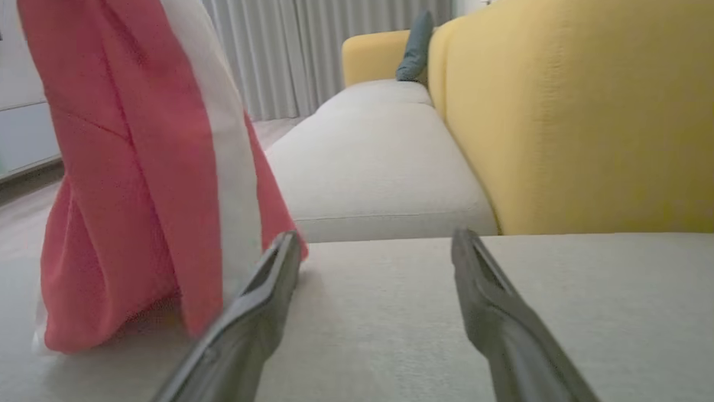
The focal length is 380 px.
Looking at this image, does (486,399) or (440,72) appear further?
(440,72)

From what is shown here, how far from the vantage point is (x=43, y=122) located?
230.9 cm

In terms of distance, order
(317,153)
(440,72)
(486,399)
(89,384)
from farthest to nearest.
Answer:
(440,72) → (317,153) → (89,384) → (486,399)

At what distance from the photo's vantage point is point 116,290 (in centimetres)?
26.9

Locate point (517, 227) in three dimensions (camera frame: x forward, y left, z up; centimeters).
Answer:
(57.9, -25.1, -4.1)

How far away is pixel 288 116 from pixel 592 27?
364.6 centimetres

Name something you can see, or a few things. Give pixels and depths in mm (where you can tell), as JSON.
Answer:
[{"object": "garment", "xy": [133, 158]}, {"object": "yellow sofa backrest", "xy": [608, 96], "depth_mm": 453}]

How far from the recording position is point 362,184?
0.682m

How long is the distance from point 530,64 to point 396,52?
7.563ft

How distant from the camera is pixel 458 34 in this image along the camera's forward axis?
1270 millimetres

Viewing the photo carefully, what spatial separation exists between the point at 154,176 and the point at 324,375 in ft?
0.565

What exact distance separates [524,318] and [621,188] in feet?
1.714

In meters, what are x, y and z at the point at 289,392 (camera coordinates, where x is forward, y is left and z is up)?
(0.241, 0.044, -0.124)

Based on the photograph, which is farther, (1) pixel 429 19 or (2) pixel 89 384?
(1) pixel 429 19

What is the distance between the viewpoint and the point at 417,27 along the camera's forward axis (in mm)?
2314

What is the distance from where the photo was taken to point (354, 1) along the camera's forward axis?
346.1 centimetres

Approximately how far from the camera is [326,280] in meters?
0.361

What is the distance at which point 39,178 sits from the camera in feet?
8.383
